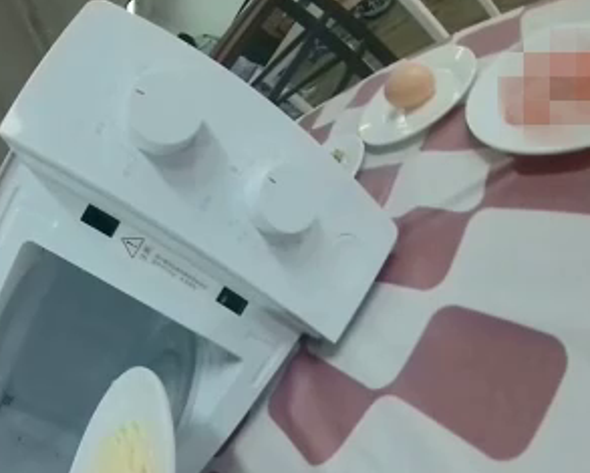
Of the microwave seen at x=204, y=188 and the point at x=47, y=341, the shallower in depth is the microwave seen at x=204, y=188.
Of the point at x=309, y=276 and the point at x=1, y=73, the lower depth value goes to the point at x=309, y=276.
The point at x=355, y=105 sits 47.7 cm from the camera.
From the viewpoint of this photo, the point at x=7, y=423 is 22.7 cm away.
